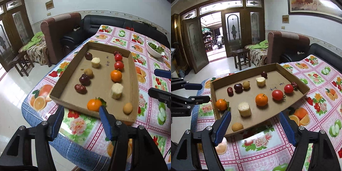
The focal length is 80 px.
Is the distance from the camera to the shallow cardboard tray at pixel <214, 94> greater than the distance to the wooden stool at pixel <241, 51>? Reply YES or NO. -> NO.
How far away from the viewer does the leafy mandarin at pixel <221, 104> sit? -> It's about 0.20 m away.
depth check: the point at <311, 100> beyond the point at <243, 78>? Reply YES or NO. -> NO.
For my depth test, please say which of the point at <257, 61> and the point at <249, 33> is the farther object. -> That would be the point at <249, 33>.
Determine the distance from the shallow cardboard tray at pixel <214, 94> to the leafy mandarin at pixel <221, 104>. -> 0.06 m or so.
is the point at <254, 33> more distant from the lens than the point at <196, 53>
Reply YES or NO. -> YES.
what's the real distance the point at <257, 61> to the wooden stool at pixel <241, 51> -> Roughly 0.48 m.
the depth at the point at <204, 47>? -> Roughly 2.18 m from the viewpoint.
